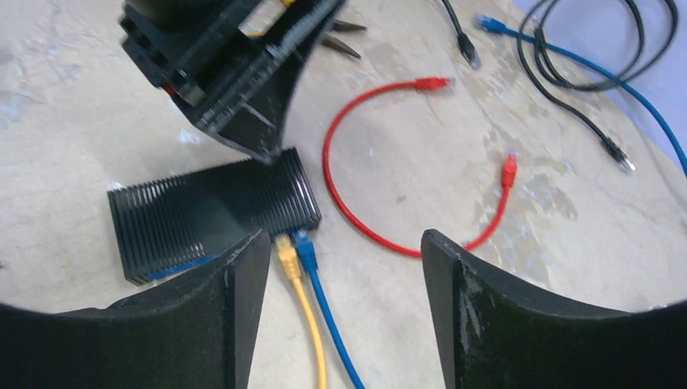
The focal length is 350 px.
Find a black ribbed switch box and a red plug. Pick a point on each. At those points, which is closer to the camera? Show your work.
Black ribbed switch box: at (182, 215), depth: about 25.2 cm
Red plug: at (509, 172), depth: about 35.1 cm
Comparison: 25.2 < 35.1
Answer: black ribbed switch box
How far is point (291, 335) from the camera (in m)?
0.26
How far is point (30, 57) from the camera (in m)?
0.29
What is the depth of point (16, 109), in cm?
27.6
